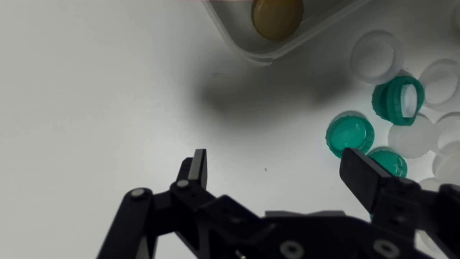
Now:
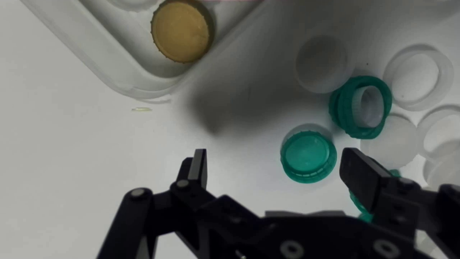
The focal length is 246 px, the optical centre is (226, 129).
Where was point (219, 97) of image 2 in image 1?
[287, 75]
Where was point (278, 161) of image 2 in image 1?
[324, 139]
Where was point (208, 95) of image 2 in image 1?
[279, 72]
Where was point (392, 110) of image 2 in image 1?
[421, 108]
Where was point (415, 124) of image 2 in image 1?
[433, 123]
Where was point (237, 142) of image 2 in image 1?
[293, 116]
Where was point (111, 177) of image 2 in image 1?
[174, 132]
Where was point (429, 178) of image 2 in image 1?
[437, 170]
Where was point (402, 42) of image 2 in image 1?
[436, 56]
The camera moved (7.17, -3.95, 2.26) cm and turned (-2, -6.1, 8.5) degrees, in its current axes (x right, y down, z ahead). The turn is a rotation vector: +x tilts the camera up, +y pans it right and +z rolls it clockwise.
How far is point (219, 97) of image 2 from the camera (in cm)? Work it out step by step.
In image 1: (287, 75)
Lens distortion: small
Without the rotation = (287, 75) rotated by (2, 6.1, -8.5) degrees = (306, 53)
Shift in x = 306 - 219 = 87 px
Pixels from centre = 306 - 226 = 80 px
Depth = (focal length * move right - pixels from centre * move ahead) / shift = (246 * 7.17 - 80 * 2.26) / 87 = (1763.82 - 180.8) / 87 = 1583.02 / 87 = 18.2 cm
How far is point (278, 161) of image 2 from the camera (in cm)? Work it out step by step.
In image 1: (324, 139)
Lens distortion: small
Without the rotation = (324, 139) rotated by (2, 6.1, -8.5) degrees = (356, 113)
Shift in x = 356 - 278 = 78 px
Pixels from centre = 356 - 226 = 130 px
Depth = (focal length * move right - pixels from centre * move ahead) / shift = (246 * 7.17 - 130 * 2.26) / 78 = (1763.82 - 293.8) / 78 = 1470.02 / 78 = 18.8 cm
